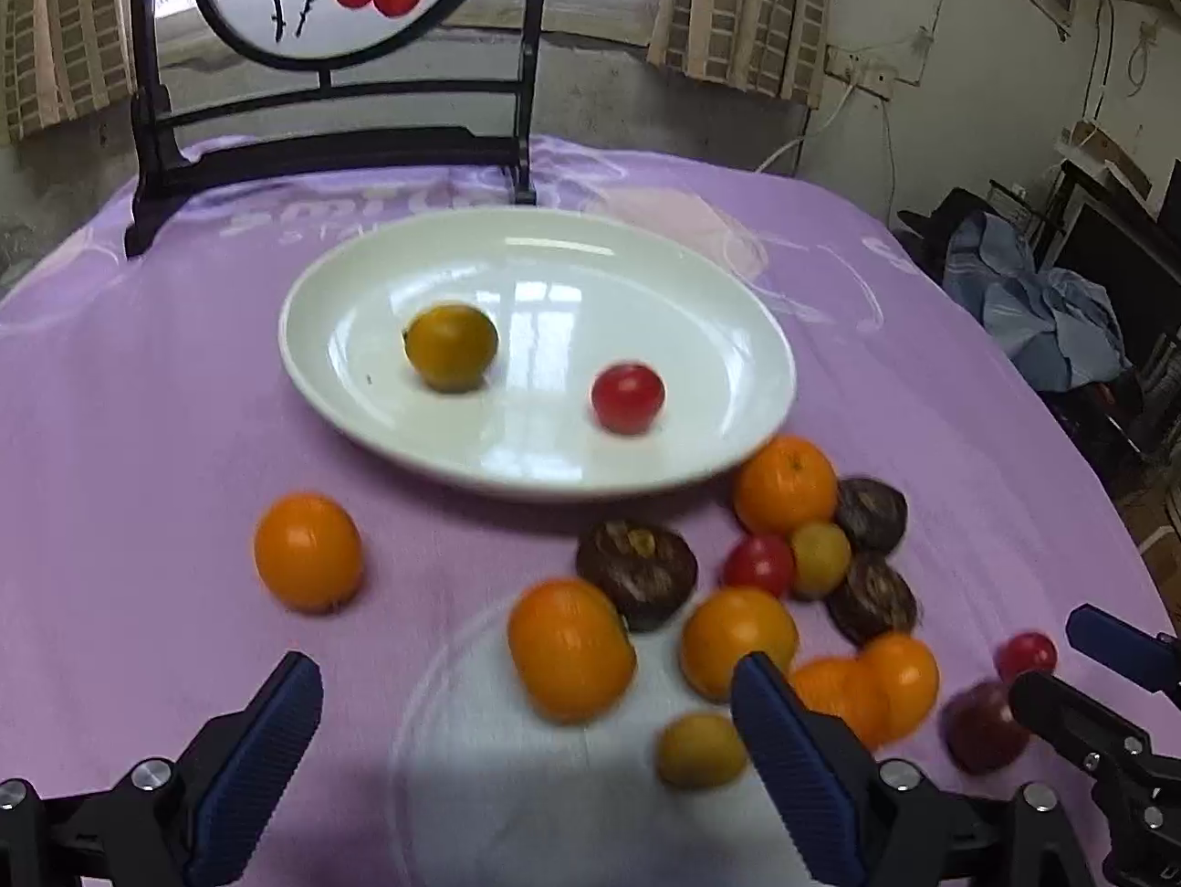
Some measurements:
what depth is the white plate near x=370, y=385 at
9.8 inches
How wide is the orange near x=570, y=649 where the fingers would close on it?
1.3 inches
Could a parallel gripper set to 3.2 inches close around the yellow-green fruit near x=452, y=345? Yes or no?
Yes
What's the red cherry tomato near x=629, y=396's width?
1.2 inches
Who's farther from the camera here, the yellow-green fruit near x=452, y=345 or the orange near x=570, y=649?
The yellow-green fruit
